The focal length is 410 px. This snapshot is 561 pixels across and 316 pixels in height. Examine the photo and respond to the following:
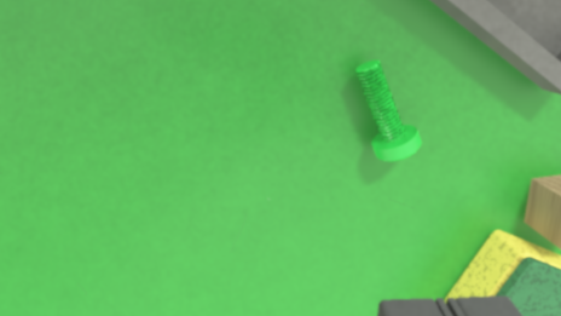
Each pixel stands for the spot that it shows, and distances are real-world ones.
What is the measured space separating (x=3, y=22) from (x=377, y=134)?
5.99 inches

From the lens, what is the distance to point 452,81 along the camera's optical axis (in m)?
0.177

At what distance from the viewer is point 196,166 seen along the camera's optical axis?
0.175 meters

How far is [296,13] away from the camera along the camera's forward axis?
0.157 metres

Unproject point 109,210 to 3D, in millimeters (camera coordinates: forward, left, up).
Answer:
(177, 75, -23)

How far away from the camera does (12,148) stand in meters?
0.161

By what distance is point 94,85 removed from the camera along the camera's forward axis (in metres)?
0.156

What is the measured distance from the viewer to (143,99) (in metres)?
0.161

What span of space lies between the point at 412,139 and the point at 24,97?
0.501 feet

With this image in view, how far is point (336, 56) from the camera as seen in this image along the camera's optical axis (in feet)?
0.544

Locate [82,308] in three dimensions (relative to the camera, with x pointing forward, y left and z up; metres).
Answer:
(0.193, 0.094, -0.071)

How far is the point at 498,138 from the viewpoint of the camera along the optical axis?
0.191 meters
